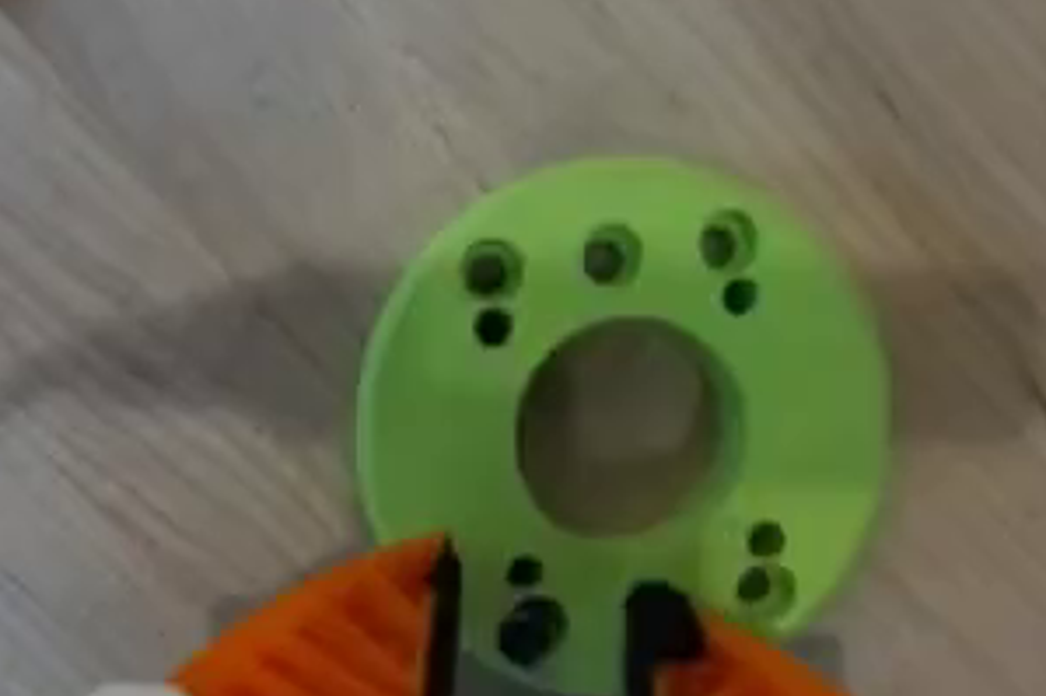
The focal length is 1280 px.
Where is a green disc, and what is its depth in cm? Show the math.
Pixel: (620, 239)
Opposite edges: (364, 505), (877, 330)
Apparent size = √((877 − 364)² + (505 − 330)²) = 542 px
Real size ≈ 8.9 cm
Depth = focal length × real size / apparent size = 1280 × 8.9 / 542 = 21.0 cm
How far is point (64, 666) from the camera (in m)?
0.220
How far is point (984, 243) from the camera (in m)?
0.228
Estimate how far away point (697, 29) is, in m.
0.218
